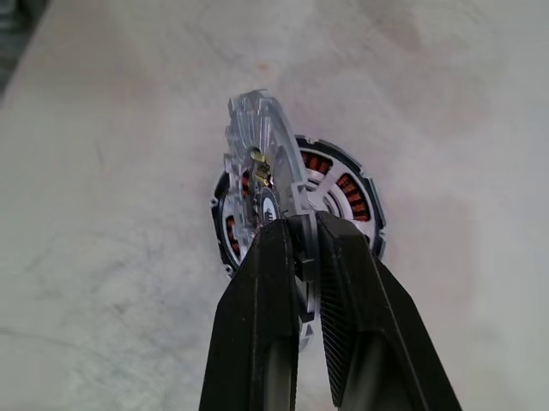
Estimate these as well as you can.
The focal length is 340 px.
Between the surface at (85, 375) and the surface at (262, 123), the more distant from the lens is the surface at (85, 375).
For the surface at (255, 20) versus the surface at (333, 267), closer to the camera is the surface at (333, 267).
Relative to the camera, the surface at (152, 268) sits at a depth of 175 millimetres.
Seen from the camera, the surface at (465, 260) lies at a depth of 202 millimetres.
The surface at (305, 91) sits 220 millimetres from the camera.
